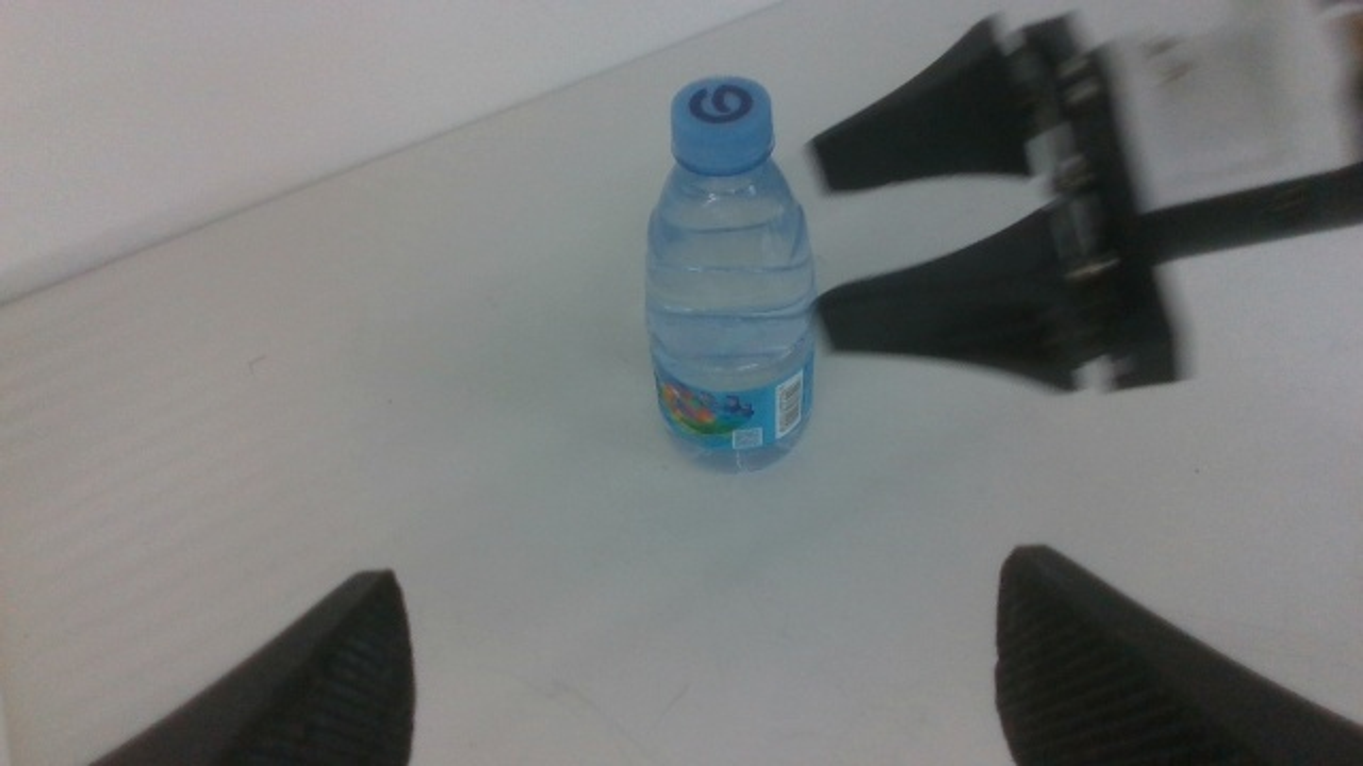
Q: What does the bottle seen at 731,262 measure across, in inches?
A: around 2.2 inches
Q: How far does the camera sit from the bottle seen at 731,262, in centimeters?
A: around 31.1 centimeters
